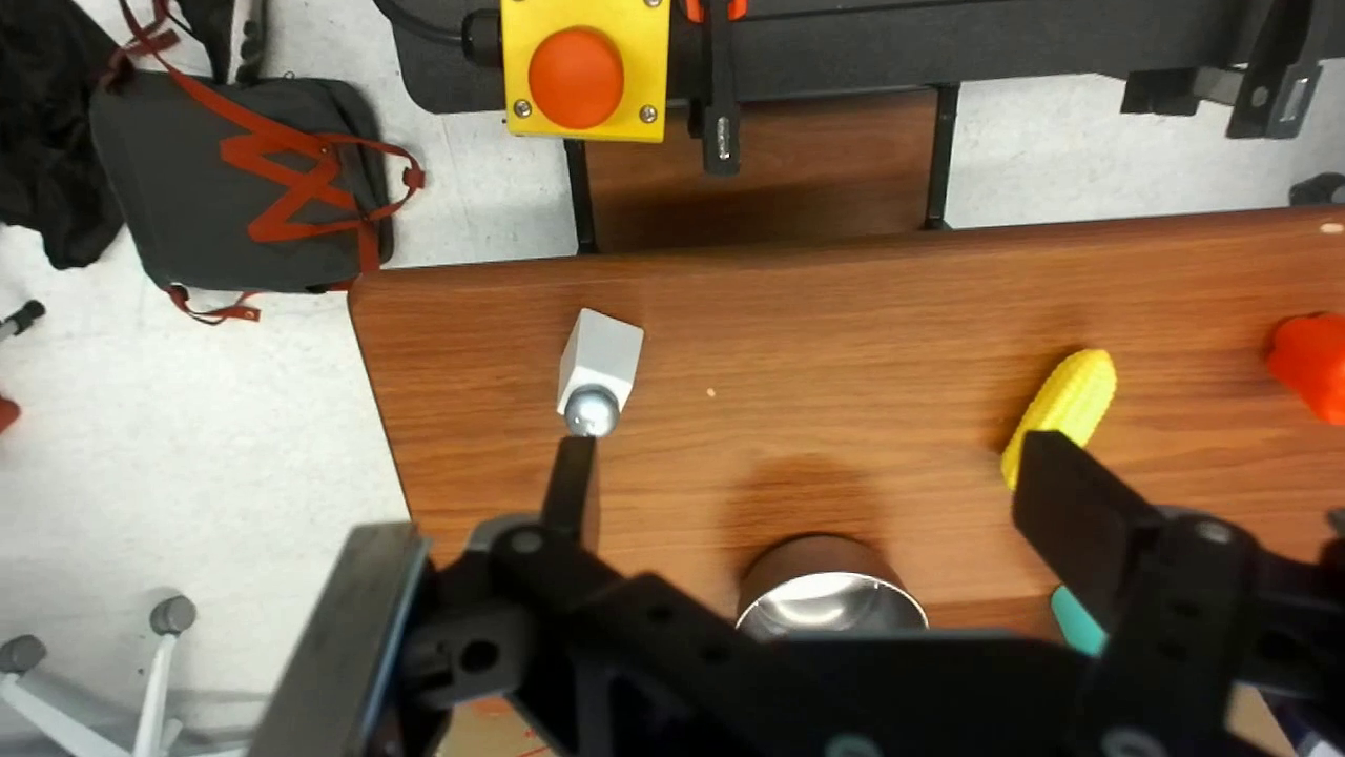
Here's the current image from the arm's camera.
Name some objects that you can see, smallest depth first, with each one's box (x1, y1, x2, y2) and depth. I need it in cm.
1. white salt shaker: [557, 308, 644, 437], 36.0 cm
2. yellow toy corn: [1001, 349, 1117, 490], 40.3 cm
3. silver metal bowl: [737, 535, 928, 640], 49.9 cm
4. dark gray backpack: [90, 63, 425, 324], 101.4 cm
5. black jacket: [0, 0, 122, 268], 101.7 cm

